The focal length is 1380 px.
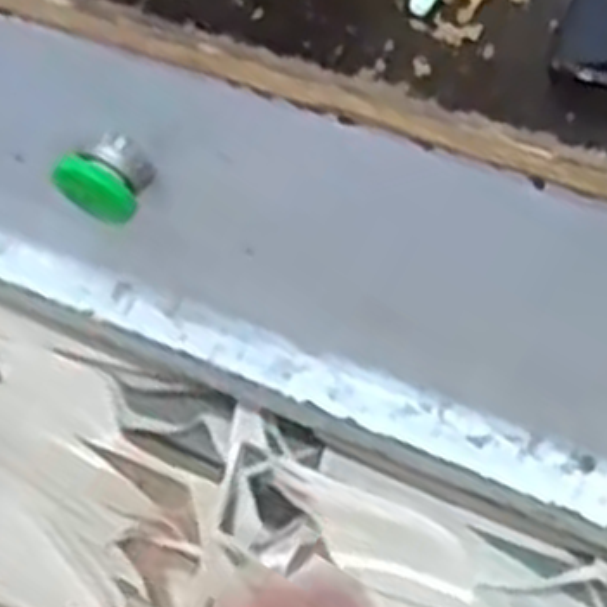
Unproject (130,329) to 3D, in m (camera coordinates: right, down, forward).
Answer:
(-0.087, 0.013, 0.695)

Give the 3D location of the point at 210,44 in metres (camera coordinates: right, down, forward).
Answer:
(-0.033, -0.091, 0.482)

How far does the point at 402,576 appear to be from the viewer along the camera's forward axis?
649 mm

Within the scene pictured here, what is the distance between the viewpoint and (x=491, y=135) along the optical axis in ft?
1.44

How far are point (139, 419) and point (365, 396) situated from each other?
5.55 inches

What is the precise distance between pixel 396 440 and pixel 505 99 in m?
0.23

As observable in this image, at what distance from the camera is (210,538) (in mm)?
677

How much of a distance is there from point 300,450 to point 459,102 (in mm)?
293

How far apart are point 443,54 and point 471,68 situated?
1.2 centimetres

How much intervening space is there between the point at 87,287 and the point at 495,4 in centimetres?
31.1

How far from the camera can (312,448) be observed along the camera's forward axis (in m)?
0.70

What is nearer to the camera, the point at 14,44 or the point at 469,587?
the point at 469,587

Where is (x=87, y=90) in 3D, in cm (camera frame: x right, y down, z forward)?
(-14.2, -14.0, 90.6)

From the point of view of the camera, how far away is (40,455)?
2.377ft

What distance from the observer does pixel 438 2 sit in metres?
0.47

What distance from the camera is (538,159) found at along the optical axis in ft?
1.43

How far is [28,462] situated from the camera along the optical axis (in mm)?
727

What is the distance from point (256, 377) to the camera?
666 mm

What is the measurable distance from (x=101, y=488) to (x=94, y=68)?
0.30m
